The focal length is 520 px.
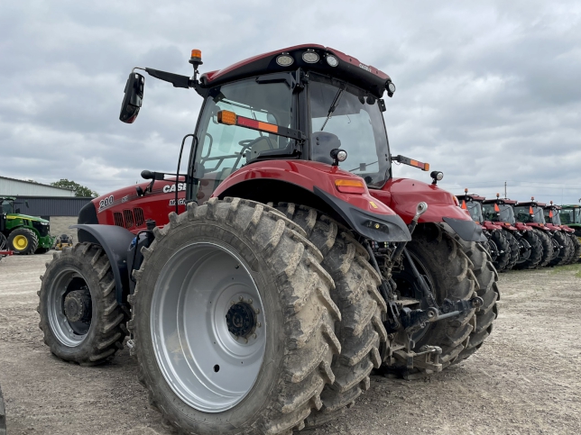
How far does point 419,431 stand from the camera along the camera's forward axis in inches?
118

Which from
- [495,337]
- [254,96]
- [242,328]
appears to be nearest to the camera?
[242,328]

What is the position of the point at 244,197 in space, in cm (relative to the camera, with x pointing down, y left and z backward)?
(-13, 29, -332)

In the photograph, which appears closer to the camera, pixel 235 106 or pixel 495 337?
pixel 235 106

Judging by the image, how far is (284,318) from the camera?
2434 millimetres

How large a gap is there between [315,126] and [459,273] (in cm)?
150

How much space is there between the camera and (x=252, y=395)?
2.55 metres

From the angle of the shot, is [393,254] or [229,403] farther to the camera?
[393,254]

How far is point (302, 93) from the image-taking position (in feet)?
11.3

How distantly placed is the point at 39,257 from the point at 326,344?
19.5 meters

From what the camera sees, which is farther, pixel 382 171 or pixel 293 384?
pixel 382 171

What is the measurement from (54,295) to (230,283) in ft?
7.51

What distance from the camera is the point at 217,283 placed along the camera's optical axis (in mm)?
3213

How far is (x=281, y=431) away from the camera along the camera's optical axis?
8.00ft

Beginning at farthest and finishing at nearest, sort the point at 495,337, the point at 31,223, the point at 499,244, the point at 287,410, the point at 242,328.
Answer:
the point at 31,223 > the point at 499,244 > the point at 495,337 > the point at 242,328 > the point at 287,410

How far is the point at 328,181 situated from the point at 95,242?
2.48 metres

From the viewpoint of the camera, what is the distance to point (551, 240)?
52.9 ft

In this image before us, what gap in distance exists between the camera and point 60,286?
4592 mm

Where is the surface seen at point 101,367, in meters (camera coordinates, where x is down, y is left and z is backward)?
(1.24, 1.56, -4.20)

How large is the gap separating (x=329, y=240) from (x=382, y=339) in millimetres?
619

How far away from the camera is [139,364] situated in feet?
10.2

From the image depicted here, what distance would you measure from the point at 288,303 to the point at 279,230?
0.38 metres

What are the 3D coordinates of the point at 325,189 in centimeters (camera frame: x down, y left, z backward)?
(-15, -18, -277)
